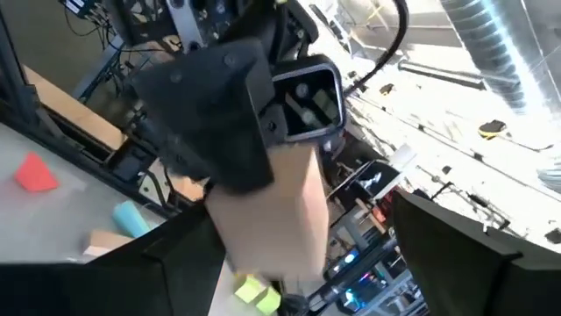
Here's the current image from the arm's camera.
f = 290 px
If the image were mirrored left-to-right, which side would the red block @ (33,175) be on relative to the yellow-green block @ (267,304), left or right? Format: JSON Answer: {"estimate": "right"}
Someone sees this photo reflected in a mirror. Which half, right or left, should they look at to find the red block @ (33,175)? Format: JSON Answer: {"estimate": "right"}
